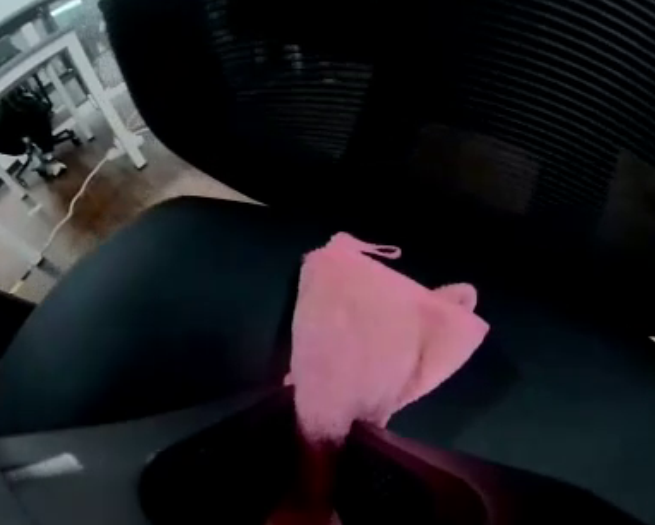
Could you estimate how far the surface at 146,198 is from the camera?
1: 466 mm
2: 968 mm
2
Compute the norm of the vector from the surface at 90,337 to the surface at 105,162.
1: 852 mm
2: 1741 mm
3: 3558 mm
2
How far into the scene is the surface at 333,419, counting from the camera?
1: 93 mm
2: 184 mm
1
